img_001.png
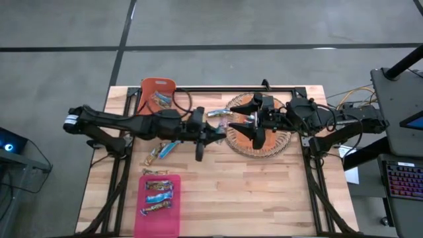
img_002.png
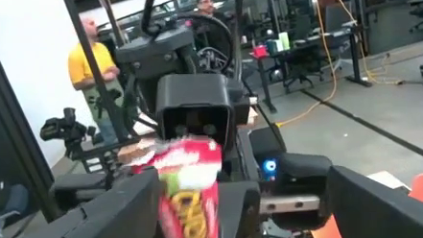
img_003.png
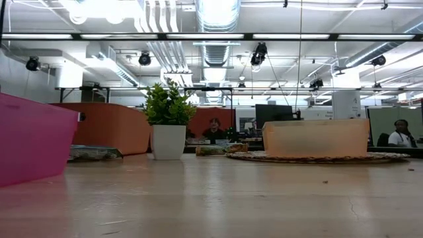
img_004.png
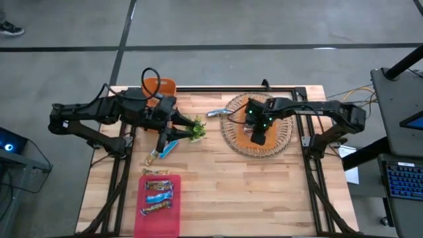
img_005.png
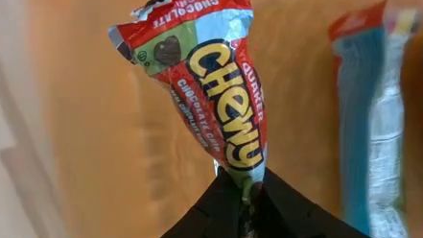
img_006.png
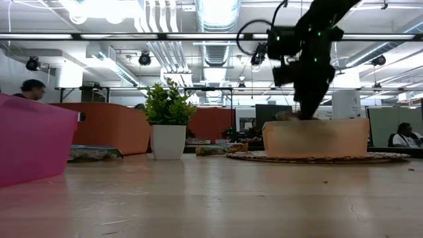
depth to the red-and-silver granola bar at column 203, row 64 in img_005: 0.08 m
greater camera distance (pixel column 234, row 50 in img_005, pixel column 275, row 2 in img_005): pixel column 275, row 2 in img_005
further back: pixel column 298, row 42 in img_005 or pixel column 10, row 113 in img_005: pixel column 10, row 113 in img_005
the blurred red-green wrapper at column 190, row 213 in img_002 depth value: 0.13 m
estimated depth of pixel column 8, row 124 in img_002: 0.56 m
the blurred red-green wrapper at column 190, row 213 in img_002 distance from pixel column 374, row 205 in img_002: 0.07 m
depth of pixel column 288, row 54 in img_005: 0.16 m
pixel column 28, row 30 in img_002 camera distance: 2.63 m
